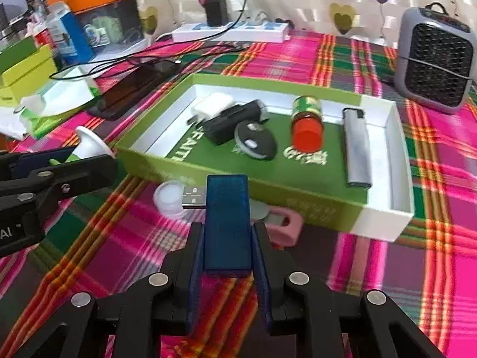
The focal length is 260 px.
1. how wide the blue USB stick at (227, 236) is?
0.021m or so.
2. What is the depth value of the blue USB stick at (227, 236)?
The camera is 0.113m from the blue USB stick at (227, 236).
